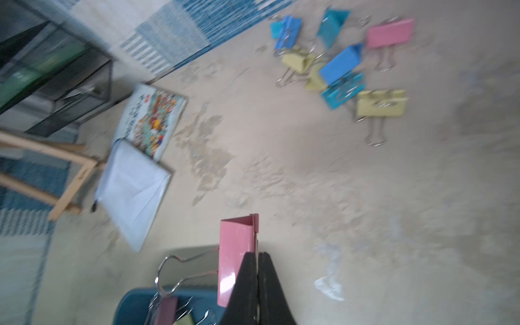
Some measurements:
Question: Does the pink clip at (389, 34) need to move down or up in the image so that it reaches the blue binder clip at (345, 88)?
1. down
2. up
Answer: 1

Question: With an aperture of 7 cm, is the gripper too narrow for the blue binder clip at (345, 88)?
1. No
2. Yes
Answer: 1

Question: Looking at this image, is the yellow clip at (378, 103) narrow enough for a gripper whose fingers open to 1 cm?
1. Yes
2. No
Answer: 2

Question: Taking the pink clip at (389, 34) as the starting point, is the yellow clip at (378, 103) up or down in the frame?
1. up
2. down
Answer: 2

